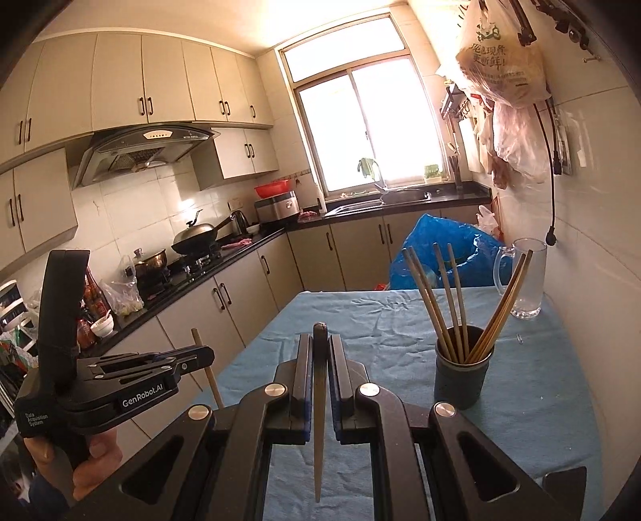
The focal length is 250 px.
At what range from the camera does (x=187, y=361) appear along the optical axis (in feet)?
0.56

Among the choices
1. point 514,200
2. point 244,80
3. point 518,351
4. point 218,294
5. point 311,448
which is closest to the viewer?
point 311,448

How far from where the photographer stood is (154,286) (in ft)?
3.67

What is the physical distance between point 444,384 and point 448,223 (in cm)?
65.5

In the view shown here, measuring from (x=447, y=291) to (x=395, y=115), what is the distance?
1.99 metres

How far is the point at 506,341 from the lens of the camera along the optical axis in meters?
0.34

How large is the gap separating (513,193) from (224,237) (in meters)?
1.99

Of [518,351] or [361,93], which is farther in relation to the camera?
[361,93]

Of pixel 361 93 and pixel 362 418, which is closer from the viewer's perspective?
pixel 362 418

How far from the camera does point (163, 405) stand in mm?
858

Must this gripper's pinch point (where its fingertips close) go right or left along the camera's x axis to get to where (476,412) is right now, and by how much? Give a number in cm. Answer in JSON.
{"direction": "right", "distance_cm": 22.7}

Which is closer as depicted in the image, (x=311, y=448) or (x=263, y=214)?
(x=311, y=448)

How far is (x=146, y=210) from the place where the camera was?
1.32 m

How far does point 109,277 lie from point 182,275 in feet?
1.66

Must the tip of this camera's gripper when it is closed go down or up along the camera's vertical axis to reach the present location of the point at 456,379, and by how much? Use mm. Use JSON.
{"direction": "down", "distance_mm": 91}

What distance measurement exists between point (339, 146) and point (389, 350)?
6.726 feet

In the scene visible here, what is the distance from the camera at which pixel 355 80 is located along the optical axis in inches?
63.84

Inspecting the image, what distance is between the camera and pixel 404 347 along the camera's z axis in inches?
17.21

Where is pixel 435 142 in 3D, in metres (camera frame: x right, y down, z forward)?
(0.979, -1.106, 1.623)

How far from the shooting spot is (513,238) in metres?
0.85

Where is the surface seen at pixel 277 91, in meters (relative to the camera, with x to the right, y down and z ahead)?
(-0.370, -1.772, 1.835)

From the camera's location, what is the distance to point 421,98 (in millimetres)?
1483

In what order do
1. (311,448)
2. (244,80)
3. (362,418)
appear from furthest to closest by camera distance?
(244,80), (311,448), (362,418)

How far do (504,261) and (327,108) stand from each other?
2.01 m

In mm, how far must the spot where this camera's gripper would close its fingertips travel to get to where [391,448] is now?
82

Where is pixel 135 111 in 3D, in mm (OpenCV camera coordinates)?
(-992, -917, 836)

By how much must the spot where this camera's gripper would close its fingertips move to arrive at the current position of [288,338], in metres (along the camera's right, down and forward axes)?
(-0.066, 0.107, 0.442)
